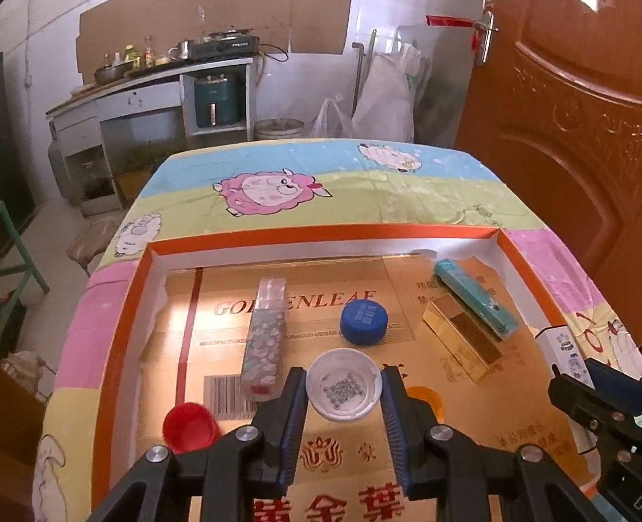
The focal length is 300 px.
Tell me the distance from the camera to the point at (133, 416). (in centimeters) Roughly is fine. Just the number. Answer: 14
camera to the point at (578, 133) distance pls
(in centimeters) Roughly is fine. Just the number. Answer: 43
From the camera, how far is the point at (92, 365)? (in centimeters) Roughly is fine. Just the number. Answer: 16
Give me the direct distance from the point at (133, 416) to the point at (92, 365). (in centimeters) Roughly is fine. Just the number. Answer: 6
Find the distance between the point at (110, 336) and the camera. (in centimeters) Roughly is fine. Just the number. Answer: 18
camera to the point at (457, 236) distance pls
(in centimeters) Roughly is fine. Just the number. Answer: 24
